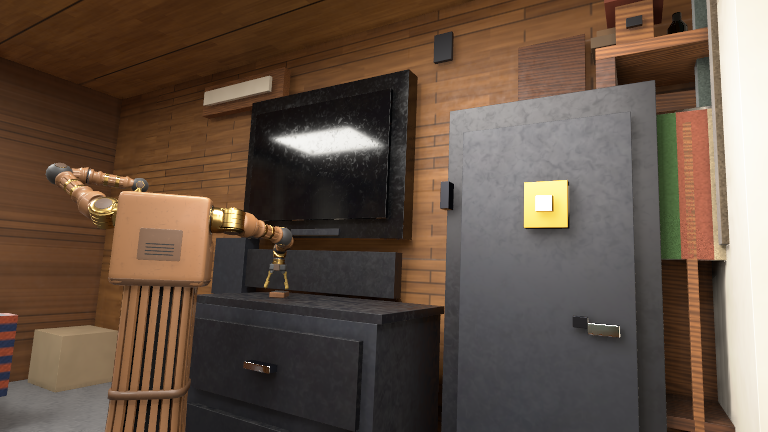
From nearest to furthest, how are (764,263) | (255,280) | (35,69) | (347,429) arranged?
(764,263) → (347,429) → (255,280) → (35,69)

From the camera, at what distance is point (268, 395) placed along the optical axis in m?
1.908

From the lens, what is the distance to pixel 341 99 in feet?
9.304

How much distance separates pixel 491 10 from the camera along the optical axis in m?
2.620

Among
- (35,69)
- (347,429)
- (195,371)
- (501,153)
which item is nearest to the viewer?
(347,429)

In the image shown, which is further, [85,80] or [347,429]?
[85,80]

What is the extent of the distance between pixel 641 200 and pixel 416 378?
120.9 cm

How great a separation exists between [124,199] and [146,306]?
409 millimetres

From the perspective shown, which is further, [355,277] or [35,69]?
[35,69]

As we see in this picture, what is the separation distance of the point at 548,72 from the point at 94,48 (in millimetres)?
3516

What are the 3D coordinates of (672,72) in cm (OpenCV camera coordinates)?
(122.4, -60.9, 183.7)

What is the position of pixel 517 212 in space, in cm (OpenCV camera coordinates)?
(53.6, -1.4, 173.9)

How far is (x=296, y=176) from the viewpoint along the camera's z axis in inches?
116.07

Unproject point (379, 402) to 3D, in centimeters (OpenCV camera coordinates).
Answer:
(-1.8, 74.1, 171.9)

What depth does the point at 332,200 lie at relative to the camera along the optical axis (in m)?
2.767

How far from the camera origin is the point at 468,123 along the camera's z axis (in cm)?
193.3

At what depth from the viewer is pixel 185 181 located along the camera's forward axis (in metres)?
3.913

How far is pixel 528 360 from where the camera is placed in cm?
164.7

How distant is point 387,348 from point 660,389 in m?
0.974

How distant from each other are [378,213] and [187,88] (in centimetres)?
263.9

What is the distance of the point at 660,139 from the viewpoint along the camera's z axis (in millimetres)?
1613

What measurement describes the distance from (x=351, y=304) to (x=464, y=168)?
849 mm

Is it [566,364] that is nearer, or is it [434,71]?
[566,364]
